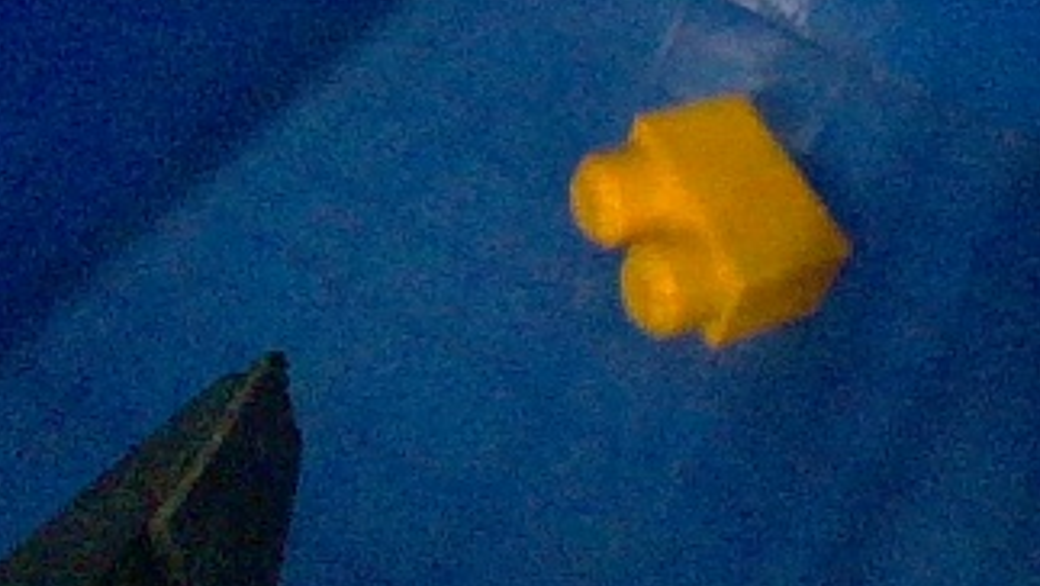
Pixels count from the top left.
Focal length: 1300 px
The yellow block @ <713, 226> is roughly 0.06 metres across.
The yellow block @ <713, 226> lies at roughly 0.35 metres from the camera.
